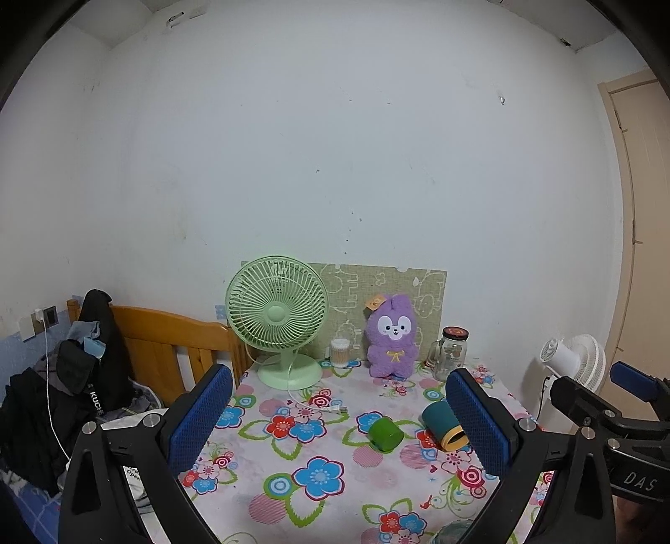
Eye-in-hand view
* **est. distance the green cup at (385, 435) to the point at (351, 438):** 0.078m
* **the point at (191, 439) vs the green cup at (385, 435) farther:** the green cup at (385, 435)
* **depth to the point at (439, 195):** 0.663m
